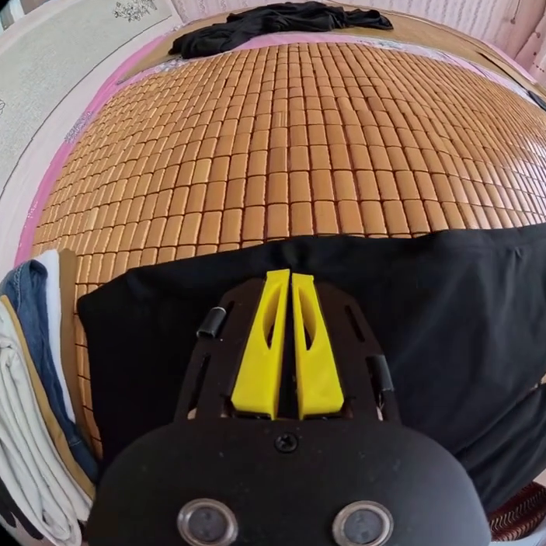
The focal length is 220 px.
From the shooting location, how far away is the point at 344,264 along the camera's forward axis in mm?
204

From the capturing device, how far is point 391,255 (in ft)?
0.637

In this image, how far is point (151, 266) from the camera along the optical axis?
0.229 m

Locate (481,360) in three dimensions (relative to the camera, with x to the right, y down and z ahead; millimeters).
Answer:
(207, 91, 146)

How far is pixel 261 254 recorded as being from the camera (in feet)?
0.695

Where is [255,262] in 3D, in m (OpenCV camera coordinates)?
(-0.018, -0.010, 0.213)

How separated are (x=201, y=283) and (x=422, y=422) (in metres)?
0.256

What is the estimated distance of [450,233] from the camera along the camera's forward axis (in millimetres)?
180

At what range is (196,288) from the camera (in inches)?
8.68

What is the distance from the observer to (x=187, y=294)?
22.0 cm

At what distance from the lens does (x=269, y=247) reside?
211mm

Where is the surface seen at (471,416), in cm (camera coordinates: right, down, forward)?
(18.7, 14.2, 12.8)

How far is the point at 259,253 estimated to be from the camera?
213mm
